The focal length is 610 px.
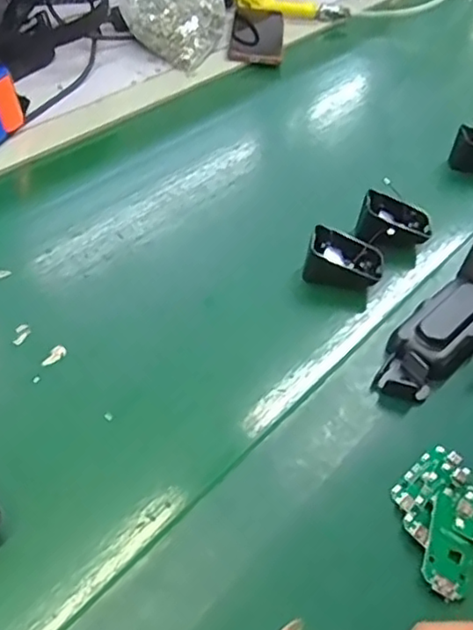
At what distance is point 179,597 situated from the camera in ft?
1.155

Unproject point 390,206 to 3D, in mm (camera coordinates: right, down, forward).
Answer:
(149, -105, 606)

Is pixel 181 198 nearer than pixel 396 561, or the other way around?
pixel 396 561

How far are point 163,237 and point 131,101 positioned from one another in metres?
0.283

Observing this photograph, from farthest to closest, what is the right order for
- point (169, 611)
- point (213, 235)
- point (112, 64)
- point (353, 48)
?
point (353, 48)
point (112, 64)
point (213, 235)
point (169, 611)

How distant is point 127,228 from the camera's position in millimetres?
587

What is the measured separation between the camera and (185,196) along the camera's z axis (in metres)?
0.635

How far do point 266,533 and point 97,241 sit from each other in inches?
12.30

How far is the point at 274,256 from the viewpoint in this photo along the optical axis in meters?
0.593

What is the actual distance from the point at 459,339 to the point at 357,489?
6.30 inches

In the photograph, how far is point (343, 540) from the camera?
1.286 ft

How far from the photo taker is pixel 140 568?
14.11 inches

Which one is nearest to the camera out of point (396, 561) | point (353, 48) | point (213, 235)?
point (396, 561)

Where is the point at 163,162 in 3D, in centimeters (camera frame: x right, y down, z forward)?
(-8.6, -17.7, 70.7)

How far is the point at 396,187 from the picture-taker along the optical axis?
2.837 feet

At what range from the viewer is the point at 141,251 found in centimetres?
56.6

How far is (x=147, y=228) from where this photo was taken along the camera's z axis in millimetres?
592

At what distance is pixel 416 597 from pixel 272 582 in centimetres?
8.6

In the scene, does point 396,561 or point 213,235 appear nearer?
point 396,561

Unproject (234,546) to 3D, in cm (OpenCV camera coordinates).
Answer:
(-0.2, 14.3, 38.0)

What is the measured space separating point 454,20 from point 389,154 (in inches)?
19.95

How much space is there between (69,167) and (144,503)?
44.0cm

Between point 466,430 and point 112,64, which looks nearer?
point 466,430
